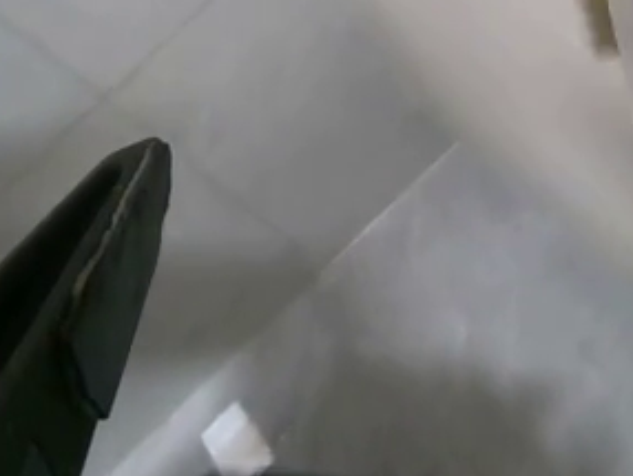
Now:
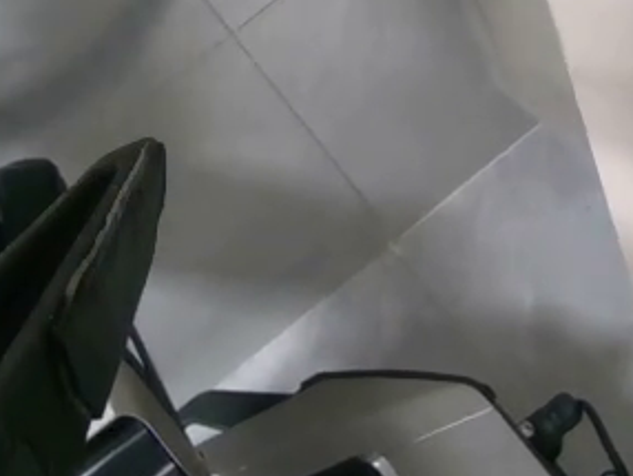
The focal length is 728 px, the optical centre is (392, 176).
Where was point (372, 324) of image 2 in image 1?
[306, 357]
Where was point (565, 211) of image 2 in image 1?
[497, 231]
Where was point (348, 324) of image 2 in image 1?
[281, 357]
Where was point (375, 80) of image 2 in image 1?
[276, 122]
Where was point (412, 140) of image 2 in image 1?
[327, 173]
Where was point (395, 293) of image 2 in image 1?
[327, 323]
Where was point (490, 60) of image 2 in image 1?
[402, 86]
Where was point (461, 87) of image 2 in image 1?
[374, 116]
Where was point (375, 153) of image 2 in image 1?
[287, 191]
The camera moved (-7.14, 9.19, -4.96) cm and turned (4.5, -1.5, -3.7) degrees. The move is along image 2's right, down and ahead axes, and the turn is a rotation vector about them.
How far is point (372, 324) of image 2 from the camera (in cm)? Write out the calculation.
Match in image 1: (306, 357)
Lens distortion: small
Corrected for the turn = (306, 357) rotated by (-4.5, 1.5, 3.7) degrees = (310, 413)
Parallax in y = 413 - 324 = 89 px
Pixels from centre = 413 - 176 = 237 px
Depth = (focal length × move down - pixels from centre × move ahead) / parallax = (728 × 9.19 - 237 × (-4.96)) / 89 = (6690.32 - (-1175.52)) / 89 = 7865.84 / 89 = 88.4 cm
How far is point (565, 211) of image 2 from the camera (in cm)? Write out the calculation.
Match in image 1: (497, 231)
Lens distortion: small
Corrected for the turn = (497, 231) rotated by (-4.5, 1.5, 3.7) degrees = (512, 297)
Parallax in y = 297 - 211 = 86 px
Pixels from centre = 297 - 176 = 121 px
Depth = (focal length × move down - pixels from centre × move ahead) / parallax = (728 × 9.19 - 121 × (-4.96)) / 86 = (6690.32 - (-600.16)) / 86 = 7290.48 / 86 = 84.8 cm
